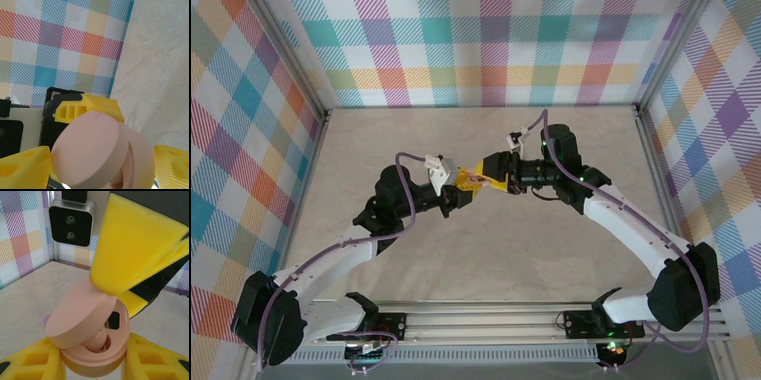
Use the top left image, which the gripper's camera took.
measured depth of the case at pixel 93,158 ... 71 millimetres
measured depth of point 147,92 ... 480 millimetres
measured depth of point 87,82 ... 725 millimetres
